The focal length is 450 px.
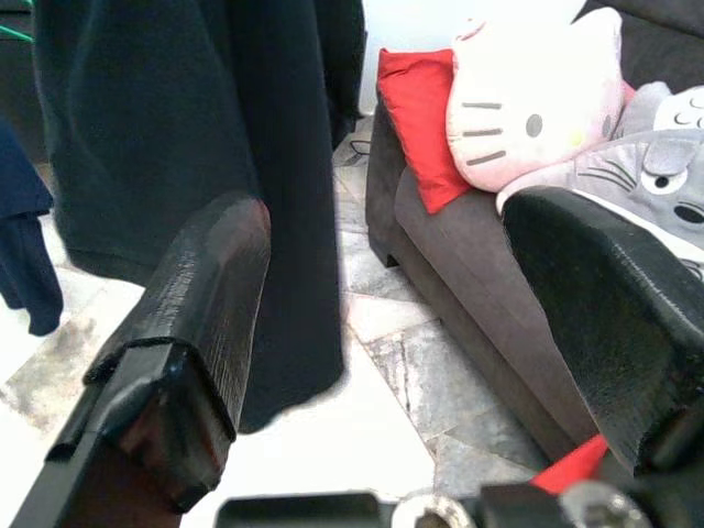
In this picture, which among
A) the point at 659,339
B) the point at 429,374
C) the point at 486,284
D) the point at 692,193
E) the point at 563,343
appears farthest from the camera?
the point at 429,374

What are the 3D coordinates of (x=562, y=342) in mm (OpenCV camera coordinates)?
(40, 16, 83)

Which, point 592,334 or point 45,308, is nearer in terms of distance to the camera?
point 592,334

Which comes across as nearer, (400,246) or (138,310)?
(138,310)

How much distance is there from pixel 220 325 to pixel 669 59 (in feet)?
3.993

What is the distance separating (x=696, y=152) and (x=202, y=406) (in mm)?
807

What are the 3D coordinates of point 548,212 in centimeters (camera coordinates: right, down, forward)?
(3.8, -0.9, 8.6)

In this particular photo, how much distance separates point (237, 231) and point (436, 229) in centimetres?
86.1

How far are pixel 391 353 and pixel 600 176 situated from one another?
57.7 cm

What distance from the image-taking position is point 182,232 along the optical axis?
0.255 ft

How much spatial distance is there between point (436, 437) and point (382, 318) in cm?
32.6

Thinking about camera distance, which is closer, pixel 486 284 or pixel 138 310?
pixel 138 310

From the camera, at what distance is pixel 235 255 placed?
0.074m

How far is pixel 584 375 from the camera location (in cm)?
7.7

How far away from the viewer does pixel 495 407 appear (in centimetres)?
95.3

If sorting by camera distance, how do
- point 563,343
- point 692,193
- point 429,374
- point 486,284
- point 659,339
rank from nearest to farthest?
point 659,339 → point 563,343 → point 692,193 → point 486,284 → point 429,374

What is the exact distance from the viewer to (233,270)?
0.238 ft

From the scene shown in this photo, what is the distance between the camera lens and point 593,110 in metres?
0.799

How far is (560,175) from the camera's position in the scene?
0.764 meters

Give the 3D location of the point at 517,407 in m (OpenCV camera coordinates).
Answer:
(0.313, 0.286, 0.835)

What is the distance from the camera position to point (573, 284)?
7.7cm

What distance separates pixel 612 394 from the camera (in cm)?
6.9

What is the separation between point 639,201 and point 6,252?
106.8 centimetres
